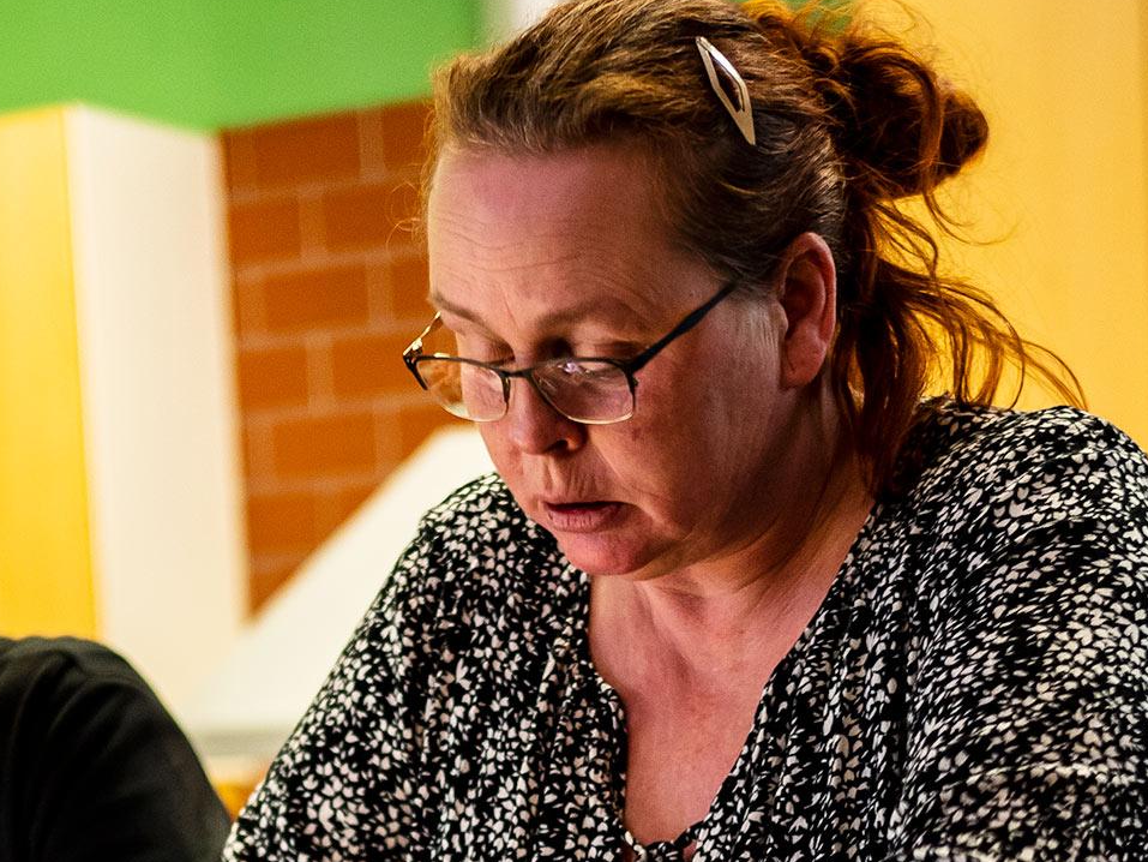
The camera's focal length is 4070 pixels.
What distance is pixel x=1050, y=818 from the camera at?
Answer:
Roughly 1.77 metres
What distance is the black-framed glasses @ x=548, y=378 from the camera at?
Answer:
Roughly 2.04 metres
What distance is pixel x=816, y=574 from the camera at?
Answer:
Roughly 2.12 metres
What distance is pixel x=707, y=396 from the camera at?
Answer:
Roughly 2.04 metres
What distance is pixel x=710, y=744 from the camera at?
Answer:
Roughly 2.14 metres
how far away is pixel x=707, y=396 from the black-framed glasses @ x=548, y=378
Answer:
Roughly 0.08 metres
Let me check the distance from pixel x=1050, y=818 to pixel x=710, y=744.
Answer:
Roughly 0.39 metres
